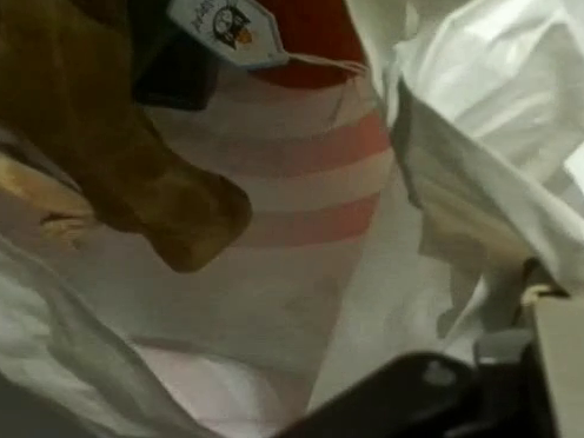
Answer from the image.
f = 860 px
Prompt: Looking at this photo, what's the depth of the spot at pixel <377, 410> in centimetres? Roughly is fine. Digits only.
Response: 11

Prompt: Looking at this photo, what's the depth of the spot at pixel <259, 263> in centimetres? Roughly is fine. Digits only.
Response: 50

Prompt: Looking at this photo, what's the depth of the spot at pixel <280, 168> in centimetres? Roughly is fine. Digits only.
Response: 46

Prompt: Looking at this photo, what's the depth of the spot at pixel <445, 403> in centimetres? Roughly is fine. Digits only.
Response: 11

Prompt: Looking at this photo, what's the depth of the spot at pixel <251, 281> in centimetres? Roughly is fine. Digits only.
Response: 51

